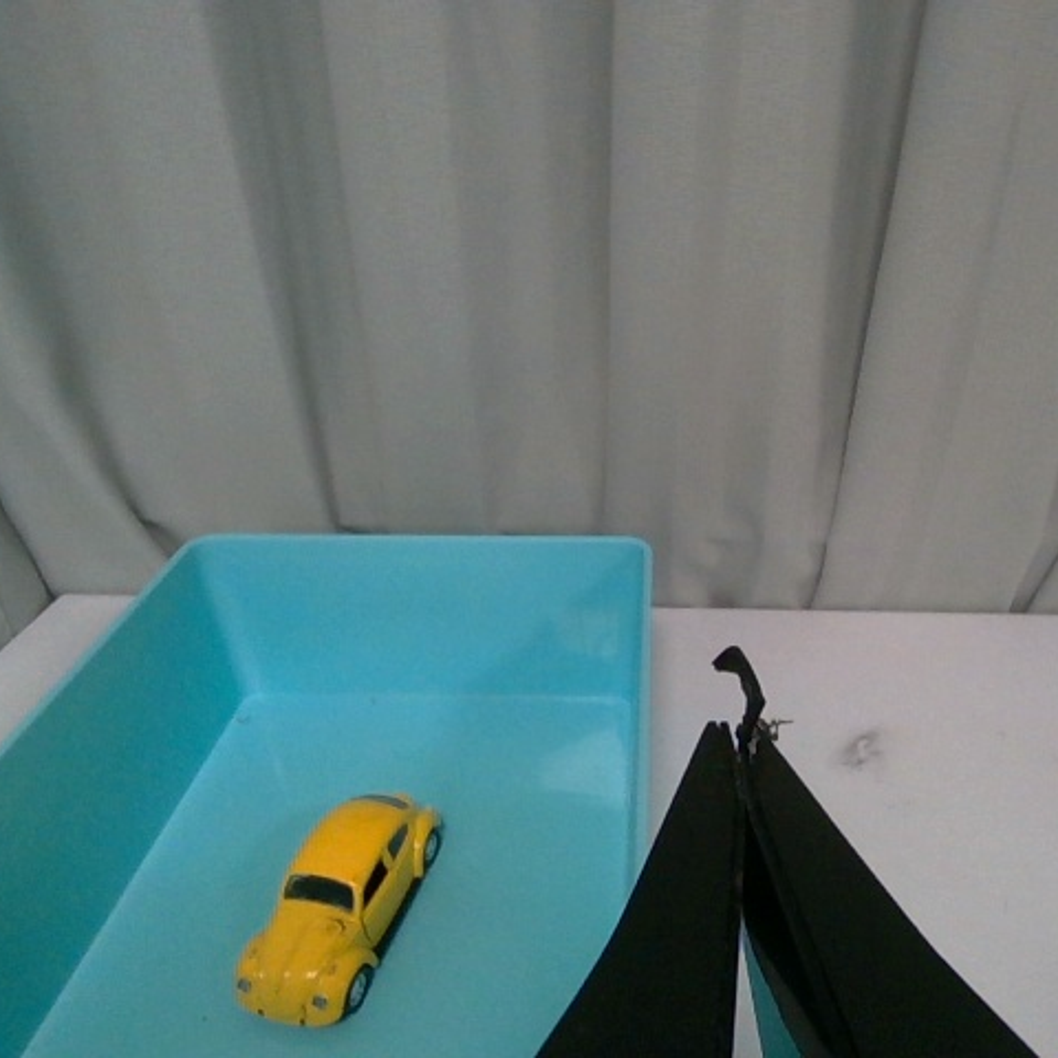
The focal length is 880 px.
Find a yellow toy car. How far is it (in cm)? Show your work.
Position in the image: (307, 970)
Opposite edges: (286, 882), (384, 931)
Apparent size = sqrt((384 - 286)^2 + (931 - 882)^2) = 110 px
Real size: about 4.4 cm
Depth = focal length * real size / apparent size = 880 * 4.4 / 110 = 35.2 cm
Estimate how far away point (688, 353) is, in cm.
46.9
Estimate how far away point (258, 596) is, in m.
0.473
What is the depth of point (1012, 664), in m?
0.542
